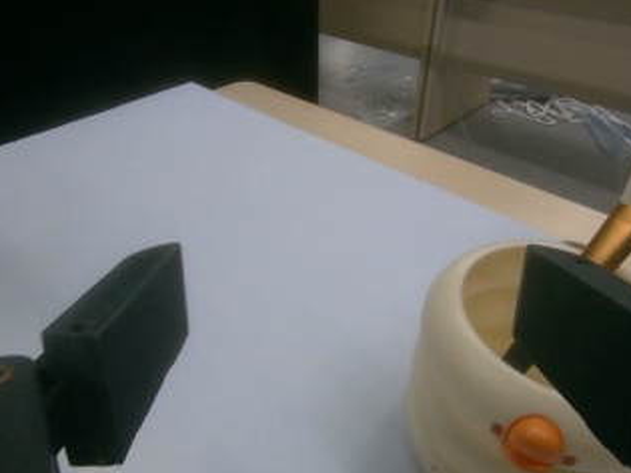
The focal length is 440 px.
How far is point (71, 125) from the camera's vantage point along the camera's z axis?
525 millimetres

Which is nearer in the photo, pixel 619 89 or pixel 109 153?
pixel 109 153

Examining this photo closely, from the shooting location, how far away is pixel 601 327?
0.075m

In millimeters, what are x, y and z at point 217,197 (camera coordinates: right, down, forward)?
(-92, -37, 409)

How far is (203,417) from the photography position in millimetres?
244

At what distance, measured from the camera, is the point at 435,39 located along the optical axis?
1.561 meters

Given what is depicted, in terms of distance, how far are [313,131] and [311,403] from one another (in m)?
0.374

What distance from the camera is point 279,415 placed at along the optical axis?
244 mm

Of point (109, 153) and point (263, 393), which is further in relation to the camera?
point (109, 153)

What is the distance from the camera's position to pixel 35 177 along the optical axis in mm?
437

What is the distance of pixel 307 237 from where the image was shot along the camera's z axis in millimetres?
364

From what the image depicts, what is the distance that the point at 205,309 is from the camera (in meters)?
0.305

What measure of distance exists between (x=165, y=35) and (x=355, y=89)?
1154mm

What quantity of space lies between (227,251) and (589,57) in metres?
1.391

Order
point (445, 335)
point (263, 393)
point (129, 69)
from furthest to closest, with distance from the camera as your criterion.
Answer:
point (129, 69) → point (263, 393) → point (445, 335)

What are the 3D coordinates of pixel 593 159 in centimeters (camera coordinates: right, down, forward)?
(109.1, -30.3, 170.8)

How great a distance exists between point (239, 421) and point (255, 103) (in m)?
0.474

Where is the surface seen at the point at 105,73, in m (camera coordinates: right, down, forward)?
(-0.587, -0.456, 1.201)

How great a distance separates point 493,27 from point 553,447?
5.130 ft

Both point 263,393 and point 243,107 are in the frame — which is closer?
point 263,393

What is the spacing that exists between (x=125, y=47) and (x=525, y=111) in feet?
5.650

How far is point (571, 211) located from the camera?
0.418 m

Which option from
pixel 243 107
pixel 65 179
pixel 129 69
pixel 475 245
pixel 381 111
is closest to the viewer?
pixel 475 245
